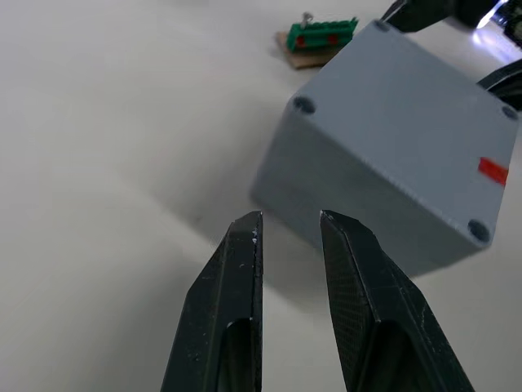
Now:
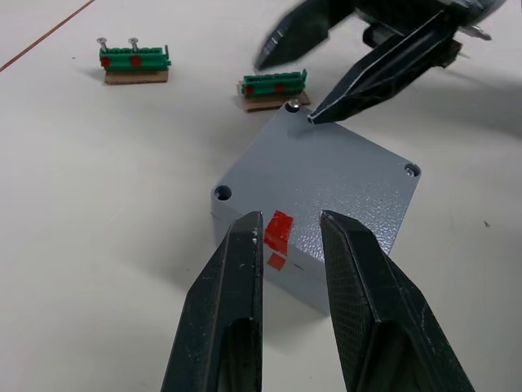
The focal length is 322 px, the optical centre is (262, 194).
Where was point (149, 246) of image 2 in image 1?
[124, 175]
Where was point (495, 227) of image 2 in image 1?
out of view
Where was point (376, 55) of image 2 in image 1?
out of view
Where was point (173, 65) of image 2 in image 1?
out of view
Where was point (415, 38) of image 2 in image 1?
out of view
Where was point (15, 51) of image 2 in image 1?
out of view
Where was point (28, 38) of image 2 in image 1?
out of view
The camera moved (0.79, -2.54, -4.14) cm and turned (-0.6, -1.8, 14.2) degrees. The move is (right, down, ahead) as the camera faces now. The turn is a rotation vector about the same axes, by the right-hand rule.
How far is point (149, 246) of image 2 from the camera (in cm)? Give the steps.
In image 1: (124, 175)
Lens distortion: small
Corrected for the turn = (124, 175) rotated by (0.6, 1.8, -14.2) degrees = (135, 205)
Shift in y = 205 - 246 = -41 px
Pixels from centre = 205 - 194 = 11 px
Depth = (focal length · move down - pixels from centre · move ahead) / shift = (322 · (-2.54) - 11 · (-4.14)) / (-41) = (-817.88 - (-45.54)) / (-41) = -772.34 / (-41) = 18.8 cm
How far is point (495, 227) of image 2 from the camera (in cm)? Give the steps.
In image 1: out of view, so can't triangulate
Depth by eye ≈ 21.4 cm
